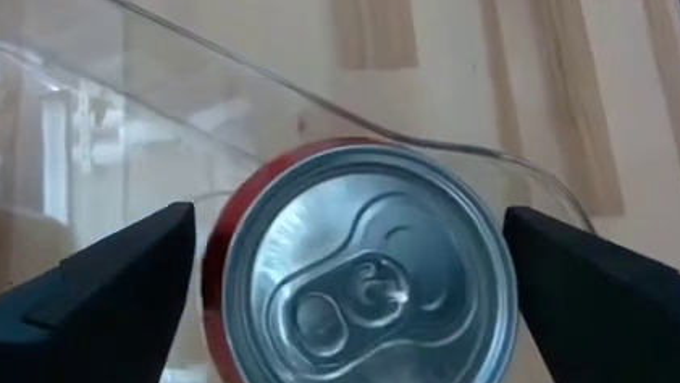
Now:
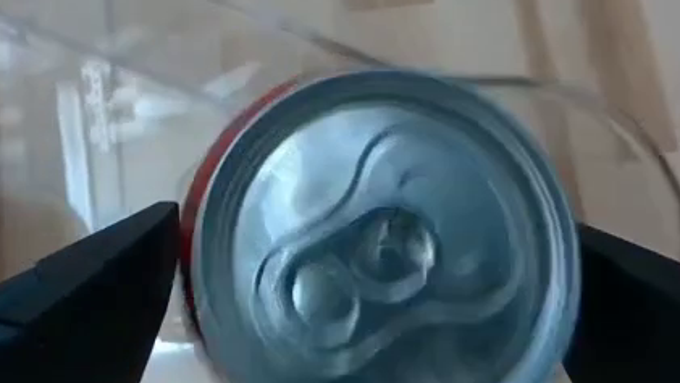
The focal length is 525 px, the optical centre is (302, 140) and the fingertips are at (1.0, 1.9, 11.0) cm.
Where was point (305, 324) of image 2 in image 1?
[304, 339]
